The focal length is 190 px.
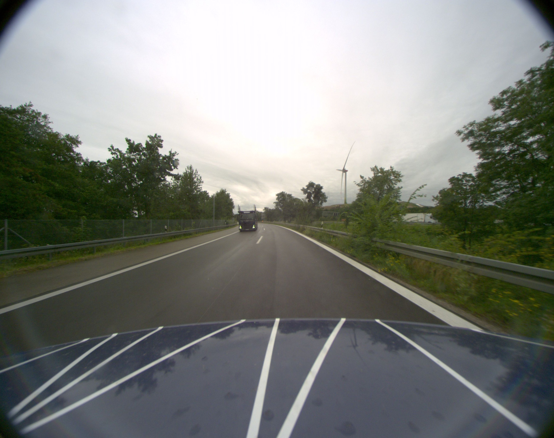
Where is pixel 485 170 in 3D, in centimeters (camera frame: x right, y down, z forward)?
(1868, -454, 1751)

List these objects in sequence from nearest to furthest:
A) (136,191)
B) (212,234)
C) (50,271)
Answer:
(50,271) < (136,191) < (212,234)

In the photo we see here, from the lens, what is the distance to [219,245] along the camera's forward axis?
13.5 m

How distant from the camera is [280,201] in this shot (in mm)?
77401

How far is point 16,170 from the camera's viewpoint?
10.0 metres

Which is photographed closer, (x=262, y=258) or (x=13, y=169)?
(x=262, y=258)

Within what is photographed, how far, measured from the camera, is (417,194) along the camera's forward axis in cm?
554

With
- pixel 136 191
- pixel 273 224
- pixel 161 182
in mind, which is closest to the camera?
pixel 136 191

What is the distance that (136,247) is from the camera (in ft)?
44.0

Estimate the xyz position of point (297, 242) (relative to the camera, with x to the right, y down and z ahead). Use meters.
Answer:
(1.27, 1.44, 12.98)

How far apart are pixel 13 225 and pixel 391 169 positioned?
37.1 m

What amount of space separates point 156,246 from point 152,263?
22.5 feet

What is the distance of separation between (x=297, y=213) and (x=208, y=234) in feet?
139

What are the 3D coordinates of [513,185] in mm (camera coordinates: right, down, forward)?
(17304, -2584, 14333)

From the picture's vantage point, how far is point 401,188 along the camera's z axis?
94.5 ft

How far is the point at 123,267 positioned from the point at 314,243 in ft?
31.6

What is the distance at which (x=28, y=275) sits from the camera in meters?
6.81

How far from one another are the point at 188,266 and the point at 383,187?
26.9 metres

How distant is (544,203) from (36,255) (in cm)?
2115

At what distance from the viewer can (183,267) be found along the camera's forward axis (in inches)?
291

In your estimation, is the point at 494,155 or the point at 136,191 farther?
the point at 136,191

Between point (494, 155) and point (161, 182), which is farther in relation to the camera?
point (161, 182)

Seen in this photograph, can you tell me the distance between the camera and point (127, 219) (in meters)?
18.8
